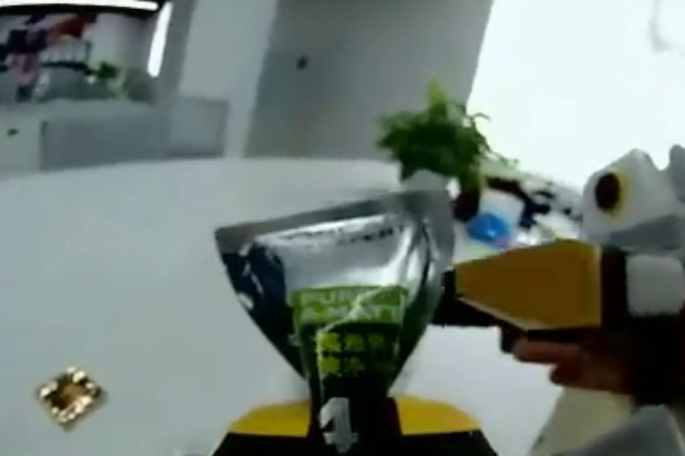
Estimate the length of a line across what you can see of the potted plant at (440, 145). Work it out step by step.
Physical size ≈ 32.5 cm
Opposite edges: (394, 113), (482, 175)
Apparent size = √((482 - 394)² + (175 - 113)²) = 108 px
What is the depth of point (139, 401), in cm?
29.4
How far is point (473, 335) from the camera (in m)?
0.53
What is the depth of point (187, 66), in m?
2.27
